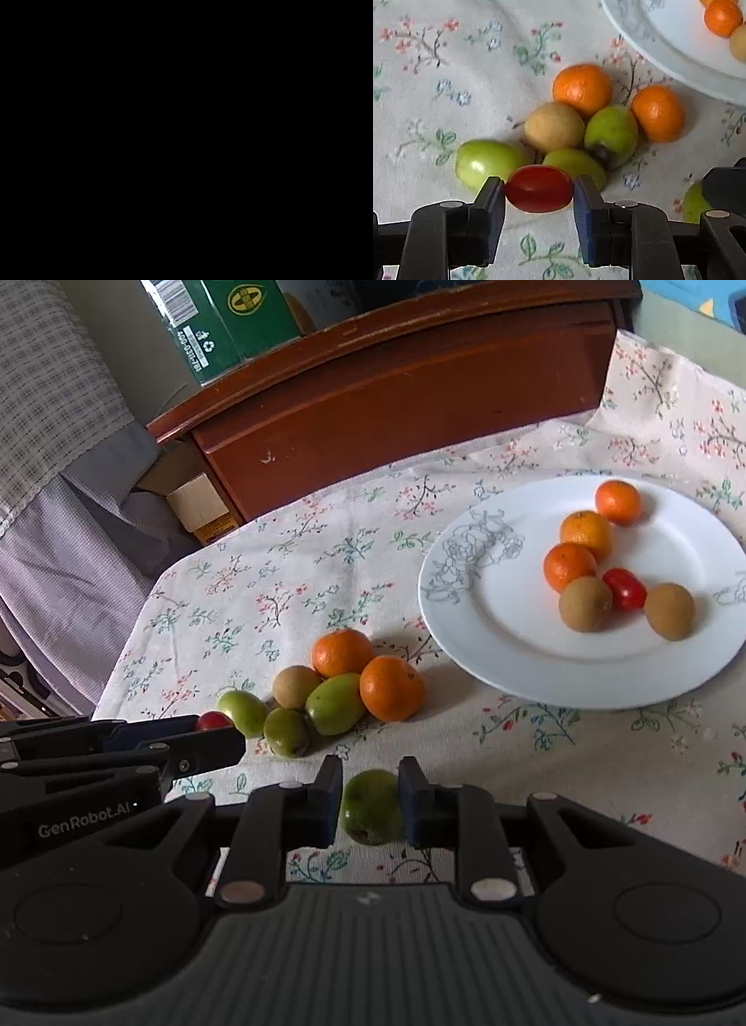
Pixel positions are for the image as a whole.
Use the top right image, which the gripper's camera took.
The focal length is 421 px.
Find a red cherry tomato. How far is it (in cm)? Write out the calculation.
Position in the image: (539, 189)
Edges: (539, 165), (539, 213)
Span in the image = 213 - 165 = 48 px
Real span ~ 1.8 cm
Depth = focal length * real span / span in the image = 421 * 1.8 / 48 = 15.8 cm
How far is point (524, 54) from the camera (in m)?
0.27
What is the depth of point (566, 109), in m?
0.21
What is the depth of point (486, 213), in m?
0.11
